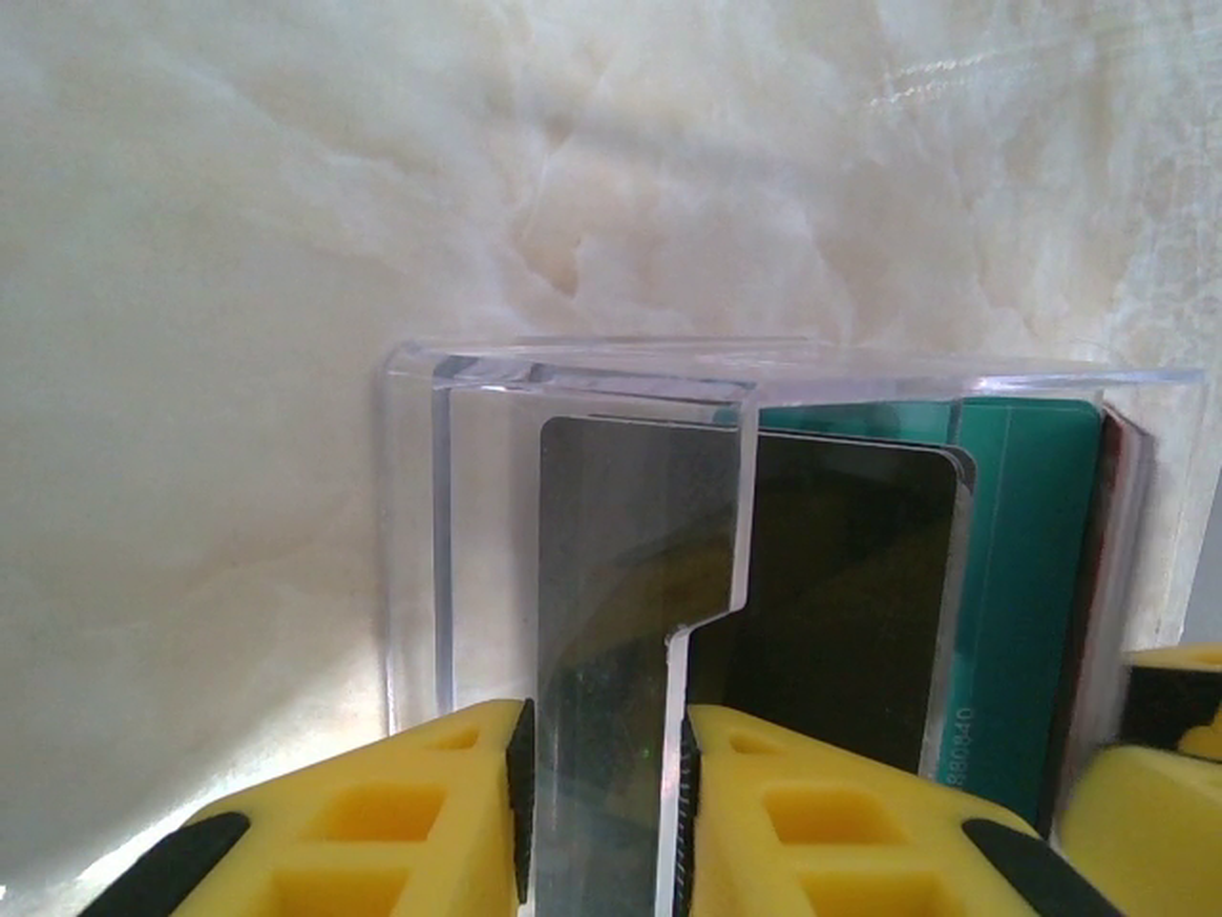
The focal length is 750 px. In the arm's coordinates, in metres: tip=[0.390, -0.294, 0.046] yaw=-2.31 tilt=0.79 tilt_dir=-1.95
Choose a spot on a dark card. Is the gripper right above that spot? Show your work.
Dark card: at (841, 595)
Going straight down, the gripper lands at: (604, 739)
Offset right in the picture ≈ 0.022 m
Offset up in the picture ≈ 0.019 m
Picture right, in the arm's axes = (cos(yaw), sin(yaw)) = (cos(-2.31), sin(-2.31)) = (-0.674, -0.739)
Picture up, in the arm's axes = (-sin(yaw), cos(yaw)) = (0.739, -0.674)
Move = offset right * picture right + offset up * picture up = 0.022 * (-0.674, -0.739) + 0.019 * (0.739, -0.674) = (-0.001, -0.029) m
Goal = tip + move = (0.390, -0.294) + (-0.001, -0.029) = (0.389, -0.323) m
Distance to move = sqrt((-0.001)^2 + (-0.029)^2) = 0.029 m
Lined up (within 0.02 m)? 0.029 >= 0.02, so no
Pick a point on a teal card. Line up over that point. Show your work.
Teal card: at (1022, 575)
Going straight down, the gripper lands at: (604, 739)
Offset right in the picture ≈ 0.057 m
Offset up in the picture ≈ 0.015 m
Picture right, in the arm's axes = (cos(yaw), sin(yaw)) = (cos(-2.31), sin(-2.31)) = (-0.674, -0.739)
Picture up, in the arm's axes = (-sin(yaw), cos(yaw)) = (0.739, -0.674)
Move = offset right * picture right + offset up * picture up = 0.057 * (-0.674, -0.739) + 0.015 * (0.739, -0.674) = (-0.027, -0.052) m
Goal = tip + move = (0.390, -0.294) + (-0.027, -0.052) = (0.363, -0.346) m
Distance to move = sqrt((-0.027)^2 + (-0.052)^2) = 0.059 m
Lined up already (within 0.02 m)? 0.059 >= 0.02, so no
